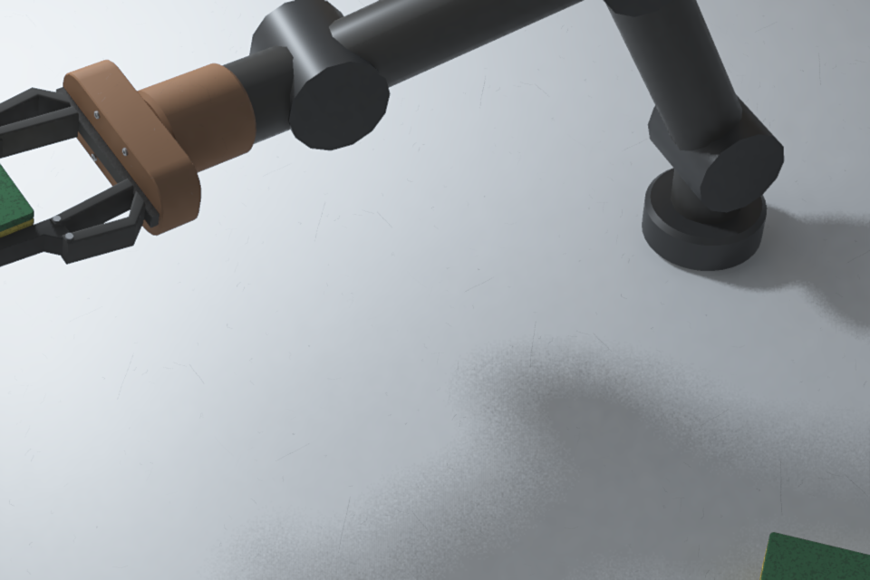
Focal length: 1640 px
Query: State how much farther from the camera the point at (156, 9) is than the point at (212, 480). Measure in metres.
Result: Around 0.38 m deeper.
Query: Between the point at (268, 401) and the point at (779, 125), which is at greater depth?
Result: The point at (779, 125) is further.
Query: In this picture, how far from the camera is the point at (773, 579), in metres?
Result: 1.03 m.
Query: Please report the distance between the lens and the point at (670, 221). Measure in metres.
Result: Somewhere near 1.26 m.
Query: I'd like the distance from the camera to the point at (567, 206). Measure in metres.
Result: Maybe 1.32 m.
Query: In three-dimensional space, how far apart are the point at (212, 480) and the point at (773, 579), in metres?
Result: roughly 0.38 m
